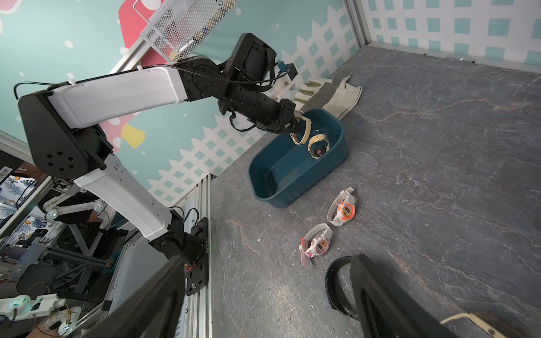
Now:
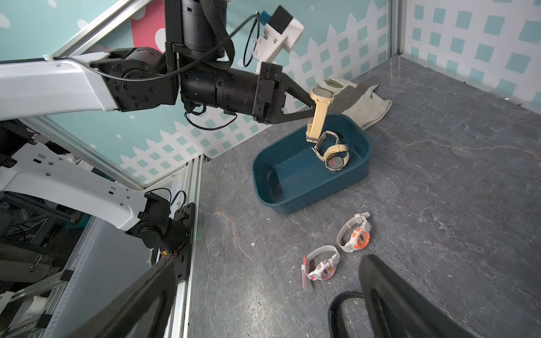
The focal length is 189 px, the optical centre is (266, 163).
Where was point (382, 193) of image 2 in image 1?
[363, 168]
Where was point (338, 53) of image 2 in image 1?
[311, 57]
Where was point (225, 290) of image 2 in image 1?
[239, 285]
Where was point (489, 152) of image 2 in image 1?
[450, 109]
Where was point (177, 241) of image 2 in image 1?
[195, 252]
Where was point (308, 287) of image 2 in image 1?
[309, 265]
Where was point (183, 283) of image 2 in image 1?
[204, 288]
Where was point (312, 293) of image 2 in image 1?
[312, 269]
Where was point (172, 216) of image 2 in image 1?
[187, 231]
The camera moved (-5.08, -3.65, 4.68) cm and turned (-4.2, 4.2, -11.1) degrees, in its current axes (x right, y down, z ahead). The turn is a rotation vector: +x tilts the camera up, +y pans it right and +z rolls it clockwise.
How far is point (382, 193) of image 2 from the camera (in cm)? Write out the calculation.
In image 1: (363, 168)
Lens distortion: small
Corrected for the turn = (363, 168) rotated by (4.2, -4.2, 11.1) degrees = (345, 171)
Parallax in x = 345 - 382 = -37 px
Pixels from centre = 345 - 266 = 79 px
Depth = (focal length * move right - pixels from centre * move ahead) / parallax = (189 * (-5.08) - 79 * 4.68) / (-37) = (-960.12 - 369.72) / (-37) = -1329.84 / (-37) = 35.9 cm
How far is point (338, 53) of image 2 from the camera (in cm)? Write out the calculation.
In image 1: (311, 57)
Lens distortion: small, but non-square pixels can throw off triangulation
Depth ≈ 58.9 cm
